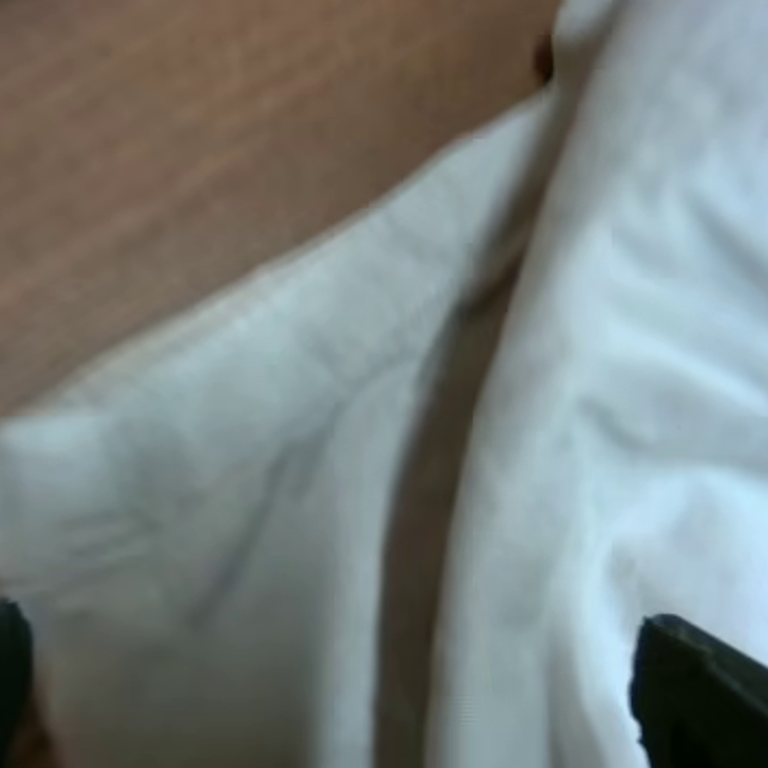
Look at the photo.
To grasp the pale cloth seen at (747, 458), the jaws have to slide right.
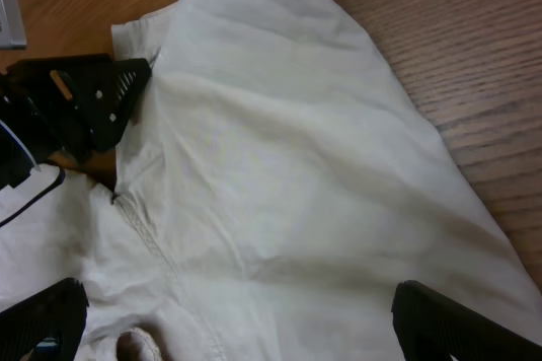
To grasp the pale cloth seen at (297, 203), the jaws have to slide right.
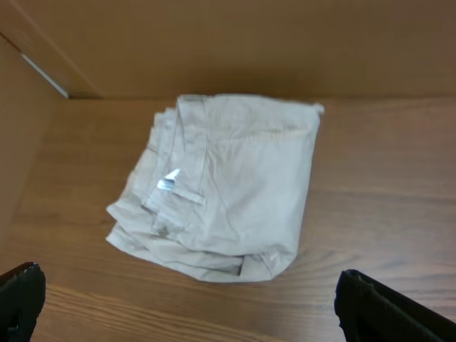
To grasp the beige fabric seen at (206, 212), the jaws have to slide right.
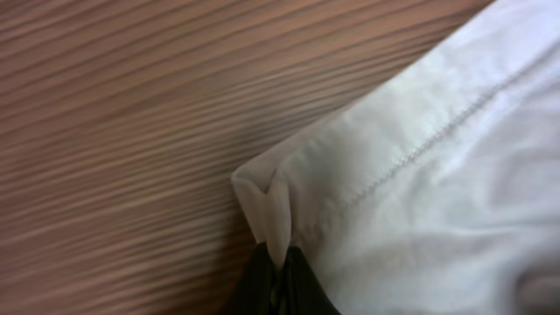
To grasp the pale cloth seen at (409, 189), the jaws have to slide right.
